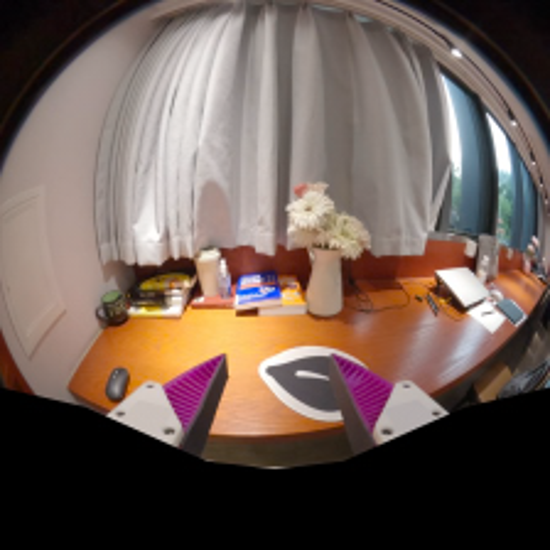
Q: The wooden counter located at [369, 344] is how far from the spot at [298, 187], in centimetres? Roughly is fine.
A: Just about 47 cm.
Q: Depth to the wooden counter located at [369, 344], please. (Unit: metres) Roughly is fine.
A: 0.52 m, roughly.
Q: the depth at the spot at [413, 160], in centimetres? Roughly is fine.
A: Maybe 58 cm.
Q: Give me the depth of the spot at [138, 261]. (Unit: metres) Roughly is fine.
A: Somewhere near 0.55 m.
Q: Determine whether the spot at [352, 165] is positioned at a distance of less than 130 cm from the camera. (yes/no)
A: Yes.
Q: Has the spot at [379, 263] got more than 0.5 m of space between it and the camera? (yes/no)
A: Yes.
